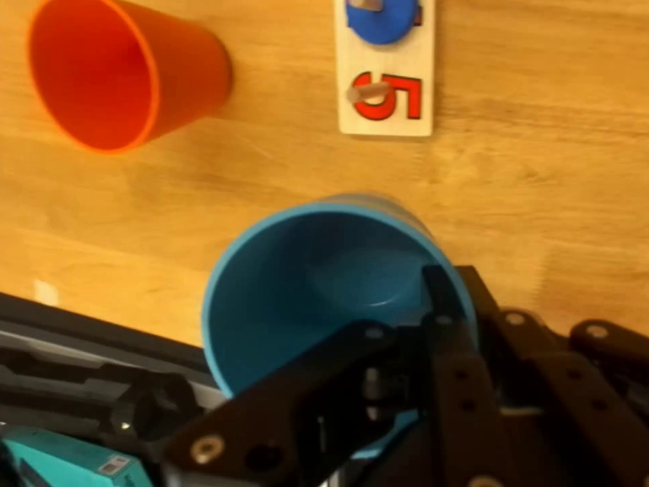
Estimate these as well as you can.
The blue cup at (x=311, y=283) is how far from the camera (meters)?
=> 0.201
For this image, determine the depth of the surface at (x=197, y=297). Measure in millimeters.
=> 397
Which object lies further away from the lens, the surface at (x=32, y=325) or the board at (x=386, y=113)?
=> surface at (x=32, y=325)
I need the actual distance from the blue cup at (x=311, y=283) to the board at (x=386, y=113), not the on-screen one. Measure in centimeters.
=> 12.6
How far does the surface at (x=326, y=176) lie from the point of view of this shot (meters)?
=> 0.320
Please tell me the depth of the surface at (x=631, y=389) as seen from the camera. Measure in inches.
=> 4.3
